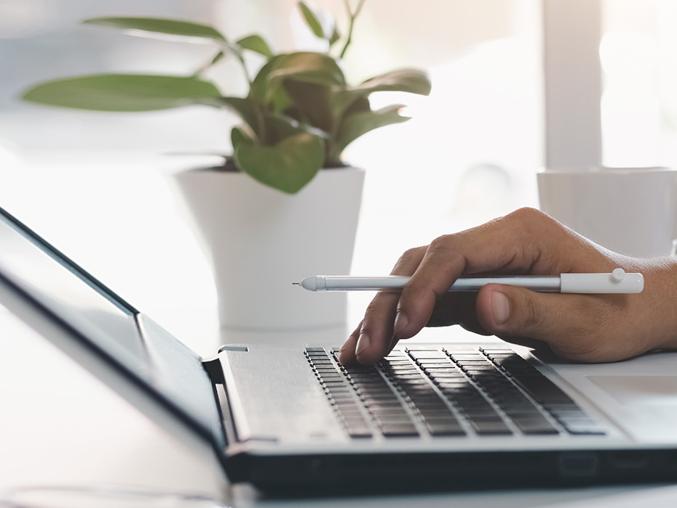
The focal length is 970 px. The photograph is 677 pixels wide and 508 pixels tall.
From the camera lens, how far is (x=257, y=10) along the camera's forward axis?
53.5 inches

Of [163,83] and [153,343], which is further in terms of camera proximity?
[163,83]

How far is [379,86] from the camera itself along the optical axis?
0.81 m

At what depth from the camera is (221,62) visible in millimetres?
1344

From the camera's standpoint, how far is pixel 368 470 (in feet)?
1.07

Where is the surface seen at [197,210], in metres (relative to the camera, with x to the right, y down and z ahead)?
(-0.11, -0.04, 0.80)

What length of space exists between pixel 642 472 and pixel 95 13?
118 cm

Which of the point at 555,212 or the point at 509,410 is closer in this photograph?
the point at 509,410

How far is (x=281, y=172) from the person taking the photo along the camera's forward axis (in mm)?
728

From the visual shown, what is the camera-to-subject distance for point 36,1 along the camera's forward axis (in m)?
1.37

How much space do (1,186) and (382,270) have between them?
1.70 ft

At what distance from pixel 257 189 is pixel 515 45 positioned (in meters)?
0.69

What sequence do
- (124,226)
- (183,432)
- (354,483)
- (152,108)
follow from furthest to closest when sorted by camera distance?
(124,226) > (152,108) > (183,432) > (354,483)

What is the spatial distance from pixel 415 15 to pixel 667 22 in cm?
37

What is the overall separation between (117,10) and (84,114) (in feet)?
0.48

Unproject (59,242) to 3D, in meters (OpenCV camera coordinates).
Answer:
(-0.35, -0.01, 1.25)

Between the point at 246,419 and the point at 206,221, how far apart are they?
455mm

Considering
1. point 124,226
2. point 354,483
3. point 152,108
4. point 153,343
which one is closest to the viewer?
point 354,483

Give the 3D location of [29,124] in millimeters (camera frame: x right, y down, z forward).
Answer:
(-429, -181, 1405)

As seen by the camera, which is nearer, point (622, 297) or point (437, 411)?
point (437, 411)

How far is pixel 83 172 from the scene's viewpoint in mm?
1353

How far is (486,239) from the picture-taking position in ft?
1.89

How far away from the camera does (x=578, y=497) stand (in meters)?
0.33
